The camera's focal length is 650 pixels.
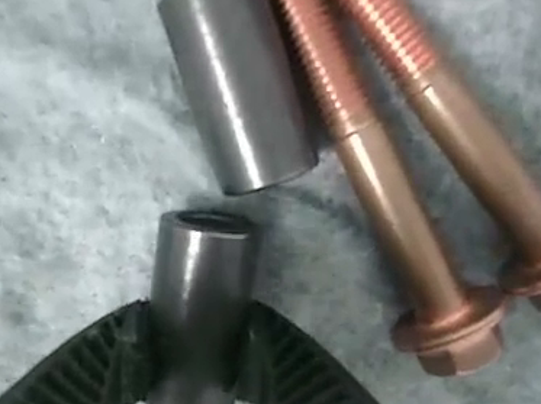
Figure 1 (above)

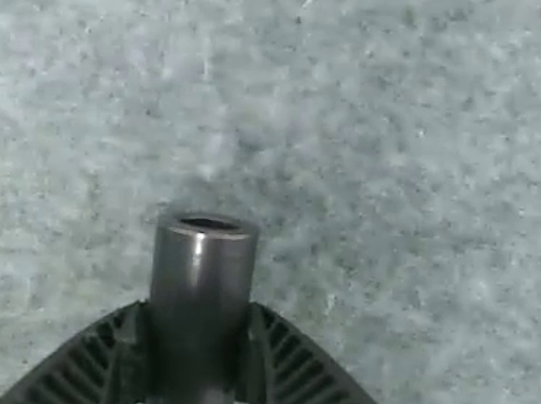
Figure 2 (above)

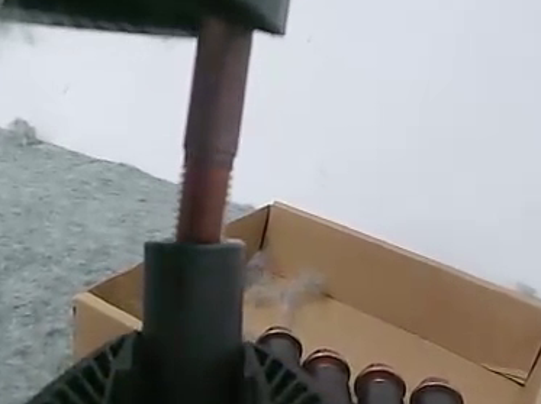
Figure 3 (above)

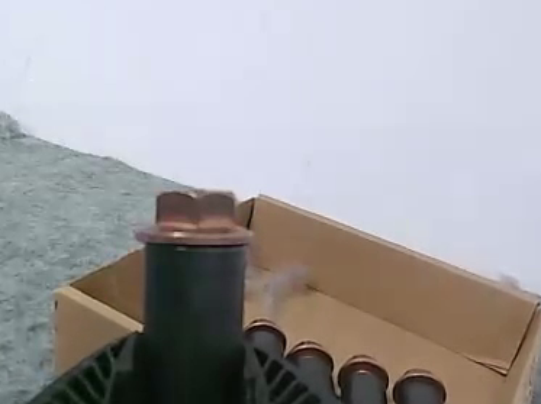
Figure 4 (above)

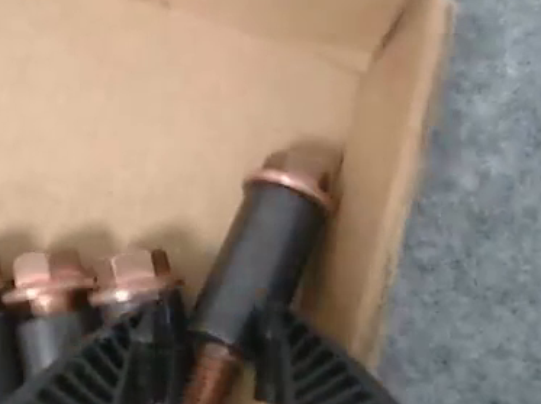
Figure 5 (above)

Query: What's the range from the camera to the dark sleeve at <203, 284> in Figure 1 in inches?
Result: Looking through the camera, the dark sleeve at <203, 284> in Figure 1 is about 4.4 inches away.
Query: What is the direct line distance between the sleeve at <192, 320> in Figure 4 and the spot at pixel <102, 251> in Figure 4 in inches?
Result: The vector from the sleeve at <192, 320> in Figure 4 to the spot at pixel <102, 251> in Figure 4 has a length of 11.3 inches.
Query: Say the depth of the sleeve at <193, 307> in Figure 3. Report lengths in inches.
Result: Seen from the camera, the sleeve at <193, 307> in Figure 3 lies at a depth of 4.6 inches.
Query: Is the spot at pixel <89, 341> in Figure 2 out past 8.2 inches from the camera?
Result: No.
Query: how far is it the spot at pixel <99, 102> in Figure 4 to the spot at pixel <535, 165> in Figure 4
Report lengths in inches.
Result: The spot at pixel <535, 165> in Figure 4 lies at a distance from the spot at pixel <99, 102> in Figure 4 of about 13.5 inches.
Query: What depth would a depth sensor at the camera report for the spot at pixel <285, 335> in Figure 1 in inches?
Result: Seen from the camera, the spot at pixel <285, 335> in Figure 1 lies at a depth of 4.6 inches.
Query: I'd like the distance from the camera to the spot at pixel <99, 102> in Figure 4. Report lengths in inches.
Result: The estimated depth of the spot at pixel <99, 102> in Figure 4 from the camera is 21.7 inches.
